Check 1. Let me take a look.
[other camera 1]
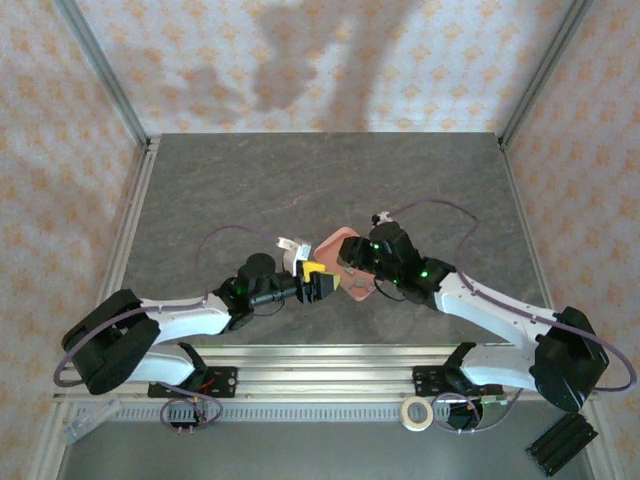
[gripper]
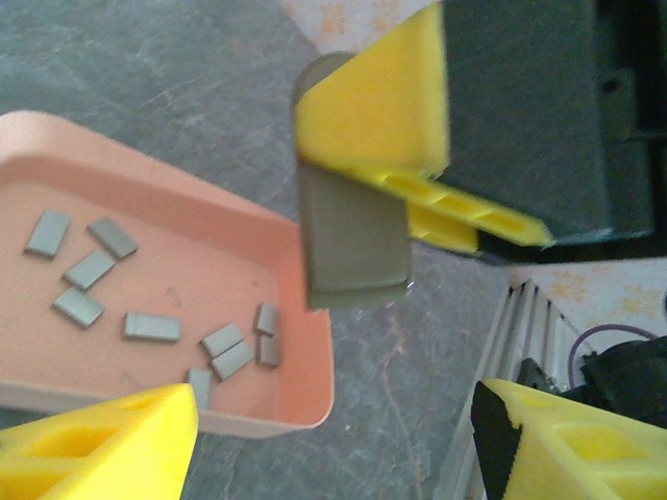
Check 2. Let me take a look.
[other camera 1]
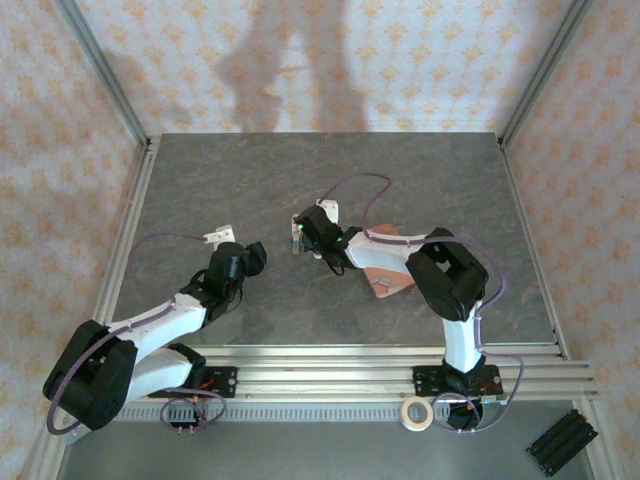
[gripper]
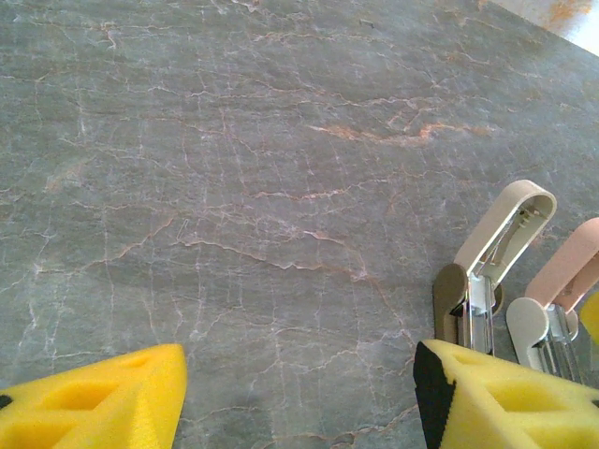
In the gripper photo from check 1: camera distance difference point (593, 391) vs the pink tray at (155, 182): 96 mm
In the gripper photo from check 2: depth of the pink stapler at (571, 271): 194 mm
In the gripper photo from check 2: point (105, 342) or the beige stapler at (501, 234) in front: point (105, 342)
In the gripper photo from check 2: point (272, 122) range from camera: 232 mm
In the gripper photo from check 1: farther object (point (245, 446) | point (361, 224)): point (245, 446)
